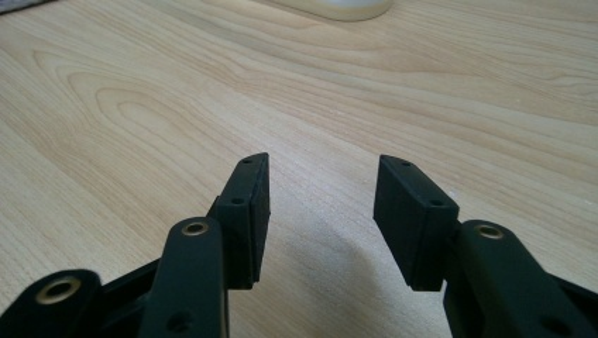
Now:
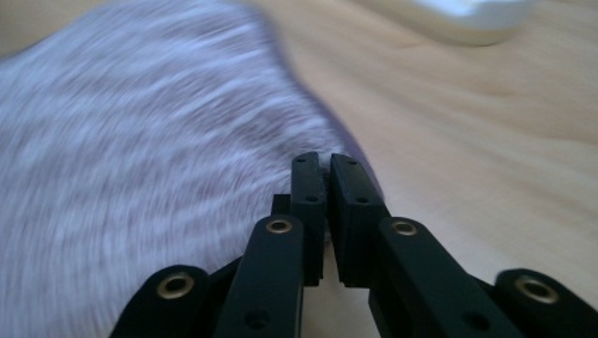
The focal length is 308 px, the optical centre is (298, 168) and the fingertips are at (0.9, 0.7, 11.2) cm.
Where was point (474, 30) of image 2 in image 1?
[350, 7]
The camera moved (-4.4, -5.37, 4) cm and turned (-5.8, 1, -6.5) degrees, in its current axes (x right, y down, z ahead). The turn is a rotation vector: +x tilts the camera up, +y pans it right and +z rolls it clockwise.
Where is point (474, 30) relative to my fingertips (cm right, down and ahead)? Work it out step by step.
In image 1: (350, 7)
Lens distortion: small
Without the rotation = (350, 7) rotated by (5.8, -1, 6.5) degrees = (368, -27)
Shift in x = 368 - 474 = -106 px
Pixels from centre = 368 - 298 = 70 px
Depth = (focal length * move right - pixels from centre * move ahead) / shift = (308 * (-4.4) - 70 * 4) / (-106) = (-1355.2 - 280) / (-106) = -1635.2 / (-106) = 15.4 cm
Right of the camera ~ 8.9 cm
Down from the camera ~ -7.1 cm
From the fingertips = (right, down, depth) - fingertips = (8.9, -7.1, 15.4) - (0.9, 0.7, 11.2) = (8.0, -7.8, 4.2) cm
Would closing now pinch that exact spot? no
